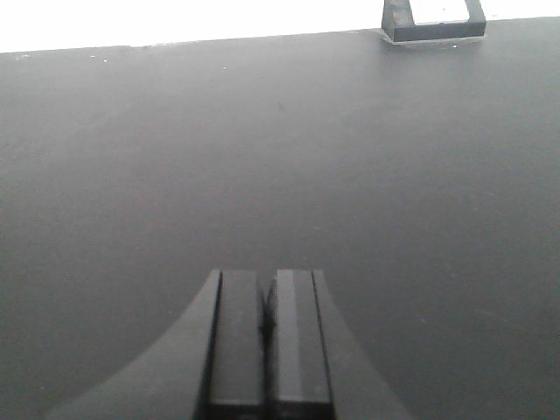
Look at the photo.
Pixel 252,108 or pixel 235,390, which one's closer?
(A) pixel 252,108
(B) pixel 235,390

B

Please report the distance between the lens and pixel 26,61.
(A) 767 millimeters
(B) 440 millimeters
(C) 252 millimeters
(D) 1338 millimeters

A

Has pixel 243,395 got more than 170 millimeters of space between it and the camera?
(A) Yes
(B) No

B

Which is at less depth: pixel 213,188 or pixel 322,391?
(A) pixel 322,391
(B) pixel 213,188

A

